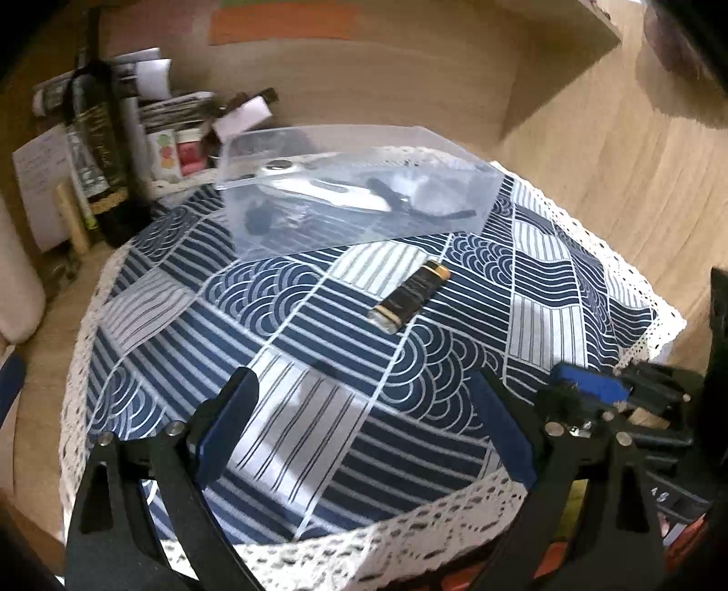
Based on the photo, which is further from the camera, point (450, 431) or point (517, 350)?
point (517, 350)

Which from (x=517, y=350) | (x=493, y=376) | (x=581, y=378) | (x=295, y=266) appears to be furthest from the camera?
(x=295, y=266)

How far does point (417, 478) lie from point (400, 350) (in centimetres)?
8.2

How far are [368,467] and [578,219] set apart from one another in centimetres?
44.0

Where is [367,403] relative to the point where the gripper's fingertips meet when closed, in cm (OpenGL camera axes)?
(0.2, -2.7, -1.7)

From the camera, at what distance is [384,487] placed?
0.113 m

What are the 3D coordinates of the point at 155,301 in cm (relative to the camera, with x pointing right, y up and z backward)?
(-16.2, -0.6, -17.3)

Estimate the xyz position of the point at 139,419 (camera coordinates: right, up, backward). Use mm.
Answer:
(-127, -72, -107)

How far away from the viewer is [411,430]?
138 mm

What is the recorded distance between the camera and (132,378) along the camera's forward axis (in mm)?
122

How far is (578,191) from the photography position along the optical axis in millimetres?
315

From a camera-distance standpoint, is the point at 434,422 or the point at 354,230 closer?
the point at 434,422

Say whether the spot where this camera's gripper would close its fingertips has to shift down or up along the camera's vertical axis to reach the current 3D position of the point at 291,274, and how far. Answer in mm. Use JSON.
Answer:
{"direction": "up", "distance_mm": 50}

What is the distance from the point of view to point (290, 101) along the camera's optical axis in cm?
33.4

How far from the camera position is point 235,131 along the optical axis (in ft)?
0.920

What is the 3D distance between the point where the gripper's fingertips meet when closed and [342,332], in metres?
0.052

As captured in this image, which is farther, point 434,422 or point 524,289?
point 524,289

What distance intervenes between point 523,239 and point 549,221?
11.4 centimetres

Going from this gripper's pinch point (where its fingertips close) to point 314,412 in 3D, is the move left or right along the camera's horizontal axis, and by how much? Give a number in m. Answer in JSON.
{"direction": "left", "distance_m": 0.026}

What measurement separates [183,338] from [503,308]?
244 millimetres

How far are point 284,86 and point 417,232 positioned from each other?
0.990 feet

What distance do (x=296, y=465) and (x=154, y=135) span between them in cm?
34.8

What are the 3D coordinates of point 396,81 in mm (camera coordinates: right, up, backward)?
(51, 336, -346)

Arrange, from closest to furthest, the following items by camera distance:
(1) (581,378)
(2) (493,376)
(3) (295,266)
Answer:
(2) (493,376)
(1) (581,378)
(3) (295,266)

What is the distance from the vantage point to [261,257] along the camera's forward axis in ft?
0.702

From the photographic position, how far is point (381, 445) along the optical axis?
5.12 inches

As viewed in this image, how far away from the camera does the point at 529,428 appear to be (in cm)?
6.6
